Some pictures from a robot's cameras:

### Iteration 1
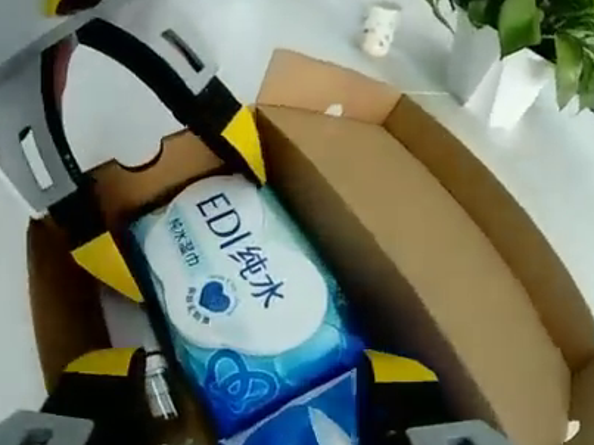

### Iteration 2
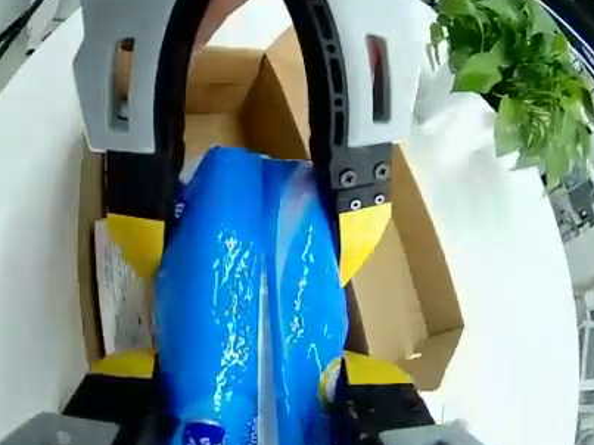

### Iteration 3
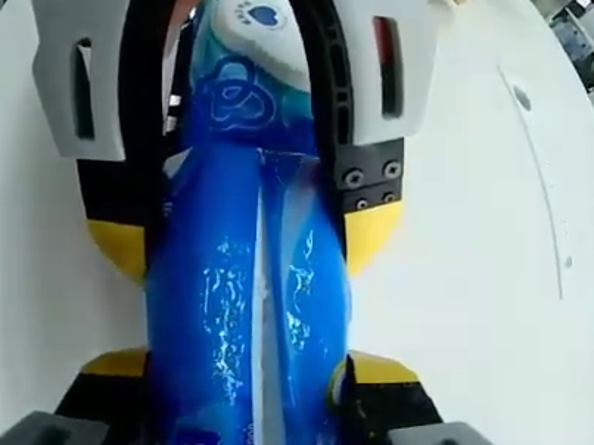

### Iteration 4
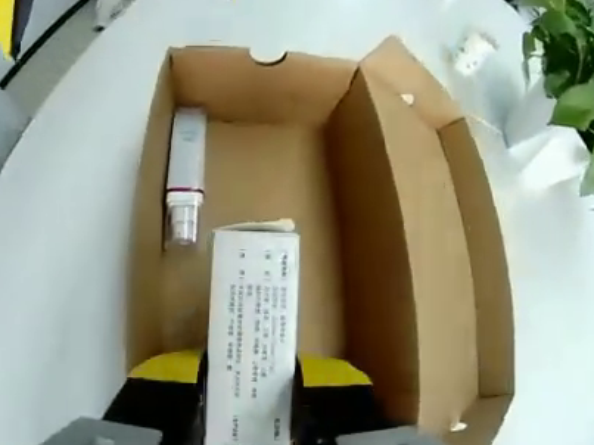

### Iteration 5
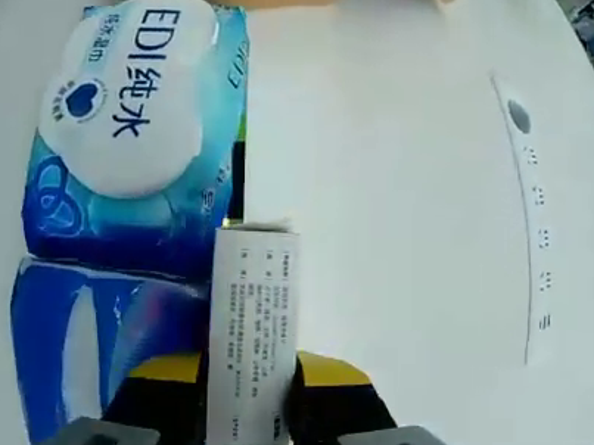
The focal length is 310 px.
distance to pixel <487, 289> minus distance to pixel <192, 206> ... 10 centimeters
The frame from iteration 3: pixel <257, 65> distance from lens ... 11 centimeters
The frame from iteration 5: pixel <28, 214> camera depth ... 9 centimeters
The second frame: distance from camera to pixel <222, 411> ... 7 centimeters
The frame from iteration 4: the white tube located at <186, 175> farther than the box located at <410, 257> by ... 4 centimeters
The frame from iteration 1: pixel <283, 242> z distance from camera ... 16 centimeters
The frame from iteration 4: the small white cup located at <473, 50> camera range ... 39 centimeters
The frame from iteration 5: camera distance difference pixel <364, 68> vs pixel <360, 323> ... 3 centimeters
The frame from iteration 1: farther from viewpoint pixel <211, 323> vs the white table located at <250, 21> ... the white table located at <250, 21>
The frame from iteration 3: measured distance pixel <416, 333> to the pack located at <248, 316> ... 14 centimeters
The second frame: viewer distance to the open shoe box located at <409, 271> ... 30 centimeters
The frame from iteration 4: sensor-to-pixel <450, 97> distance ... 28 centimeters
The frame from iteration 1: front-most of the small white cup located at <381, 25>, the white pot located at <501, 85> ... the white pot
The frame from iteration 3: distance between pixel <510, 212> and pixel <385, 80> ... 24 centimeters
